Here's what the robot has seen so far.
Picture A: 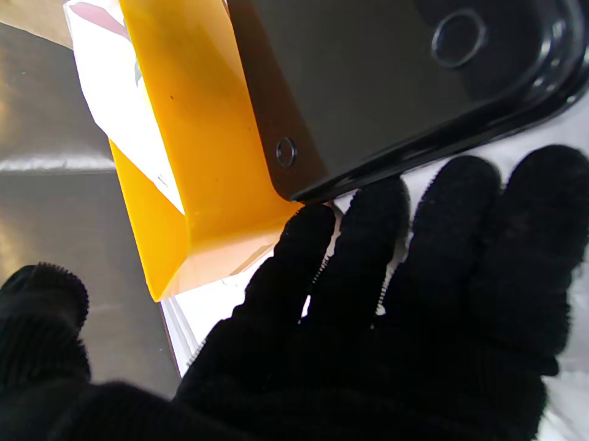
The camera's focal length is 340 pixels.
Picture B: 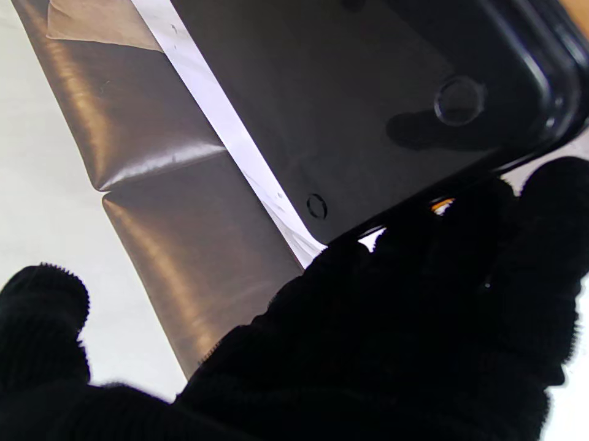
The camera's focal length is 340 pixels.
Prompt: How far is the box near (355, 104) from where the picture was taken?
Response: Roughly 117 mm.

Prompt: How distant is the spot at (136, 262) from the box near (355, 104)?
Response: Roughly 337 mm.

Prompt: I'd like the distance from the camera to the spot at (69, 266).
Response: Roughly 348 mm from the viewpoint.

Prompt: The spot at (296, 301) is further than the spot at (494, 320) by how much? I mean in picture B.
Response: Depth difference is 33 mm.

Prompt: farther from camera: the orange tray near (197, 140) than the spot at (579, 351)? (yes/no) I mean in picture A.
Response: Yes.

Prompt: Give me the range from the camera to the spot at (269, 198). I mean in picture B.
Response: I'd say 436 mm.

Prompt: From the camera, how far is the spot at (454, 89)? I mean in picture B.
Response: 91 mm, roughly.

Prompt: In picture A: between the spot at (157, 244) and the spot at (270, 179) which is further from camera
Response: The more distant is the spot at (157, 244).

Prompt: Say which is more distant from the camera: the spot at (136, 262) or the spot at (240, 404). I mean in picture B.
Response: The spot at (136, 262), I'd say.

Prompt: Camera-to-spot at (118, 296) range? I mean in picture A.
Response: I'd estimate 425 mm.

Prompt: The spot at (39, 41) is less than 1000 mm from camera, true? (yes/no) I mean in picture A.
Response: Yes.

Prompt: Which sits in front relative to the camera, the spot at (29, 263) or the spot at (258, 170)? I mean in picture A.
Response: The spot at (258, 170) is the nearer one.

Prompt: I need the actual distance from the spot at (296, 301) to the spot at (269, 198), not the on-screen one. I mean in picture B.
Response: roughly 323 mm

